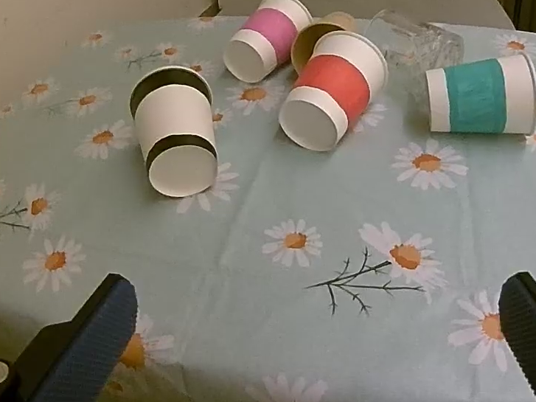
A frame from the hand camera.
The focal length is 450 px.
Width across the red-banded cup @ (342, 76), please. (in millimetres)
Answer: 61
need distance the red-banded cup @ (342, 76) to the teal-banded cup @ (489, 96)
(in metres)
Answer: 0.121
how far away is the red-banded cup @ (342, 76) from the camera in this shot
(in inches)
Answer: 14.4
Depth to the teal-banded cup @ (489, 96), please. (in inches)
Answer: 13.6
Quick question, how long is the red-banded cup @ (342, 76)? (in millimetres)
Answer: 111
